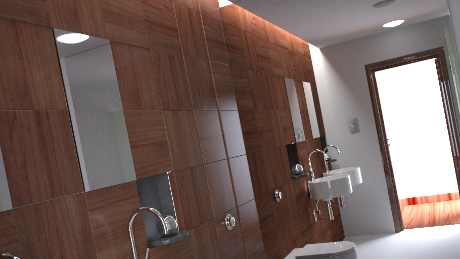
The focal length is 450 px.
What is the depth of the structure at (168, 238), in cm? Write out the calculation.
Edges: (148, 243), (189, 233)
Physical span ≈ 20.5 cm
Apparent span = √((189 − 148)² + (243 − 233)²) = 42 px
Depth = focal length × physical span / apparent span = 450 × 20.5 / 42 = 219.6 cm
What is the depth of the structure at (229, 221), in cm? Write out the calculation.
Edges: (230, 214), (229, 230)
Physical span ≈ 9.8 cm
Apparent span = √((230 − 229)² + (230 − 214)²) = 16 px
Depth = focal length × physical span / apparent span = 450 × 9.8 / 16 = 275.6 cm
